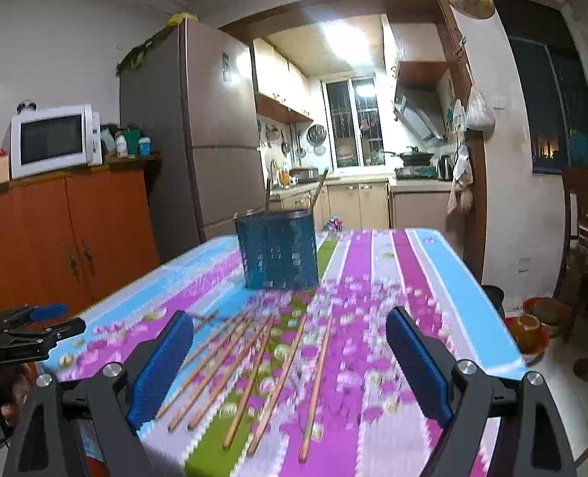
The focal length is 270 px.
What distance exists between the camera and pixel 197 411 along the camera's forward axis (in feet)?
0.732

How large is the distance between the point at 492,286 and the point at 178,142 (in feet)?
6.083

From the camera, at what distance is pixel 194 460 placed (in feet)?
0.529

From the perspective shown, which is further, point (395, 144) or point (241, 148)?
point (395, 144)

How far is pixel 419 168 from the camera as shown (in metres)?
2.088

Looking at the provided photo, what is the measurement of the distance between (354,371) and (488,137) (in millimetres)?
1541

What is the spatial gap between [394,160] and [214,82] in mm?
2923

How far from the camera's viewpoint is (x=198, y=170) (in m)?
1.085

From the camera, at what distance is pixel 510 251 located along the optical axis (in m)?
1.264

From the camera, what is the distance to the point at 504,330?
0.262 meters

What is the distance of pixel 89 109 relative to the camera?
0.724 meters

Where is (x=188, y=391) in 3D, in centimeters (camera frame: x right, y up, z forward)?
(-11.8, -17.2, 25.2)

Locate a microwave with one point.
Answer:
(53, 141)

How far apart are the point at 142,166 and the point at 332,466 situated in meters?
1.275

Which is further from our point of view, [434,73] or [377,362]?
[434,73]

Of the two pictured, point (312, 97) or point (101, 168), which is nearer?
point (101, 168)

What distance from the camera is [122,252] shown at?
0.976 metres

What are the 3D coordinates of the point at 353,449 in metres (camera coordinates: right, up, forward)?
(0.049, -0.173, 0.168)

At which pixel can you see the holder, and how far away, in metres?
(278, 251), 0.472 metres
